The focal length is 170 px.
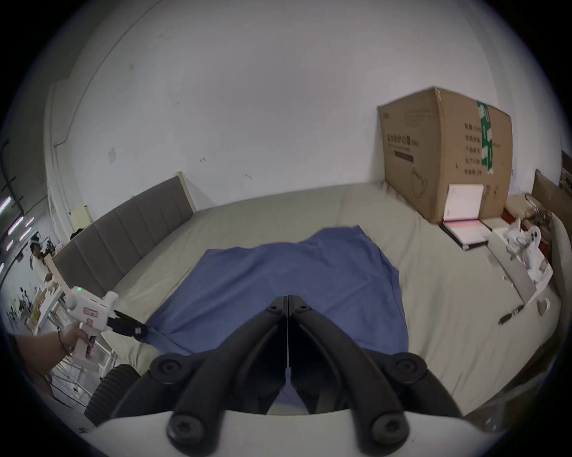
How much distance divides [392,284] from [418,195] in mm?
480

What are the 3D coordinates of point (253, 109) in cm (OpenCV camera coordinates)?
(-20.5, -76.3, 90.1)

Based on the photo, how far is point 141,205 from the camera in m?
0.818

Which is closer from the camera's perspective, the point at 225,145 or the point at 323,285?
the point at 323,285

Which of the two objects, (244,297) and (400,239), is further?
(400,239)

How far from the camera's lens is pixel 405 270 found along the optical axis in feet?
1.165

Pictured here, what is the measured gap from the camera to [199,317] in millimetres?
369

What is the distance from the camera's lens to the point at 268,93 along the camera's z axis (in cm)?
83.3

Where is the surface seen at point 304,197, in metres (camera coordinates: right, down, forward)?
(0.108, -0.184, 0.979)

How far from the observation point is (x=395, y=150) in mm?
723

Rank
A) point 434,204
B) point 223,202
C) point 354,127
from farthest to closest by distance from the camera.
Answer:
1. point 223,202
2. point 354,127
3. point 434,204

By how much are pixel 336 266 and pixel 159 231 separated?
113.3 cm

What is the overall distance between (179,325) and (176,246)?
56.1cm

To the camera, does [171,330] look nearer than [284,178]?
Yes

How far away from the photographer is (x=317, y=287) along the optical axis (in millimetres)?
392

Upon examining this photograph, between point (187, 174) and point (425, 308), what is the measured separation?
62.44 inches

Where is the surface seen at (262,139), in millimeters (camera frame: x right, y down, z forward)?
(-157, -582, 1001)

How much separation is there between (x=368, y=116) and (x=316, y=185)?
575 mm

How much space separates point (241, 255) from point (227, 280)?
0.121 metres

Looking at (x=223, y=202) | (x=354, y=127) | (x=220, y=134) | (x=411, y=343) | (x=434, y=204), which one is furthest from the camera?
(x=223, y=202)

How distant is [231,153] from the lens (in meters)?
1.074

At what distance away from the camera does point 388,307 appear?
0.953ft

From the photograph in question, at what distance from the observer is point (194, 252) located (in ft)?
2.264
